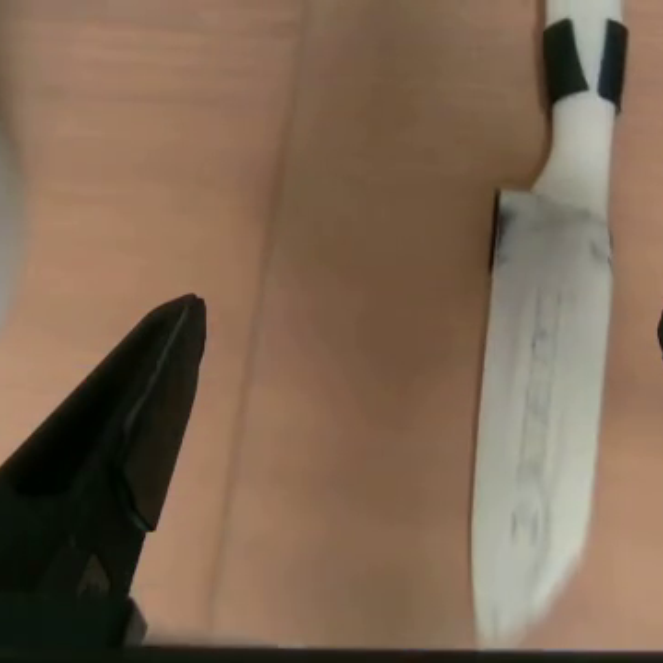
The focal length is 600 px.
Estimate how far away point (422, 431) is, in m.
0.23
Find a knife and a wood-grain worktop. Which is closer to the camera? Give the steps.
Knife: pixel (544, 424), depth ≈ 21.6 cm
Wood-grain worktop: pixel (361, 185), depth ≈ 25.3 cm
Comparison: 21.6 < 25.3
Closer: knife
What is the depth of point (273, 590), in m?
0.22
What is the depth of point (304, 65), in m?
0.27
